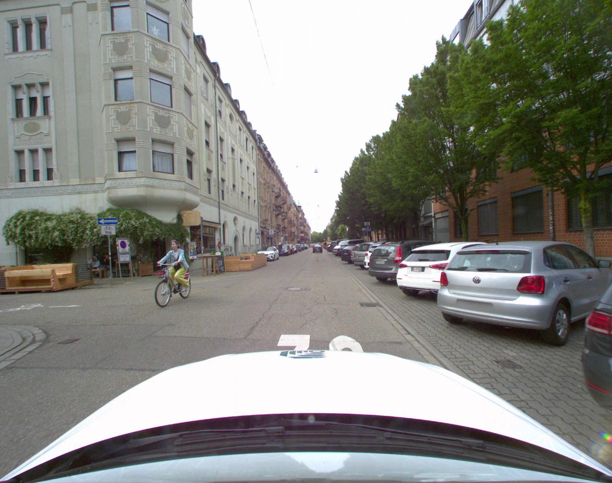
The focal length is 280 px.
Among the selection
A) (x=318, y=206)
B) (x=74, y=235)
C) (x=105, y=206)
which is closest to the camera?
(x=74, y=235)

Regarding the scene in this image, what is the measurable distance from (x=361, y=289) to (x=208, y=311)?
5235 millimetres

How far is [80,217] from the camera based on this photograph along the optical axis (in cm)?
1413

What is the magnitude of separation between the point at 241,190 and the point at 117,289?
20713 millimetres

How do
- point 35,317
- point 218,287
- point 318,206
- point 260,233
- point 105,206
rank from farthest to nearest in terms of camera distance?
point 318,206 > point 260,233 > point 105,206 > point 218,287 > point 35,317

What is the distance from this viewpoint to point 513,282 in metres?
4.01

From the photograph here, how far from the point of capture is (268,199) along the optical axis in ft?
154

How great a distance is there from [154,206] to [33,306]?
7977mm

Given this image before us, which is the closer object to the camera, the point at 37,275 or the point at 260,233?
the point at 37,275

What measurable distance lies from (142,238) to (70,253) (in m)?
4.84

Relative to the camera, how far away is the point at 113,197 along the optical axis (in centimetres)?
1410

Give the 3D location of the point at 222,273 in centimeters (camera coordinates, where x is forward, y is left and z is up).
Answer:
(1554, 474, -179)

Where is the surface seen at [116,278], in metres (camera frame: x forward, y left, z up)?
(14.20, 9.96, -1.93)

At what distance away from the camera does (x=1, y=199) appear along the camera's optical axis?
15.2 metres

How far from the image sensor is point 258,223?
3771 cm

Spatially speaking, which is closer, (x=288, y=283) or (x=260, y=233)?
(x=288, y=283)

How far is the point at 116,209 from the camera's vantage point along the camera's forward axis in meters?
14.3

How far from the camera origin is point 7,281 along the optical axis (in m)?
10.8

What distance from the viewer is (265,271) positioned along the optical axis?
53.2ft

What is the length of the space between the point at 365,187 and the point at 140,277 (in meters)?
19.9

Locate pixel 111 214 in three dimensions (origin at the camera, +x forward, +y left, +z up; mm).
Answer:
(13849, 9977, 1366)

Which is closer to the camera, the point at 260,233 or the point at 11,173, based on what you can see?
the point at 11,173

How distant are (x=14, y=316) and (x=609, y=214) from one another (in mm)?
20572
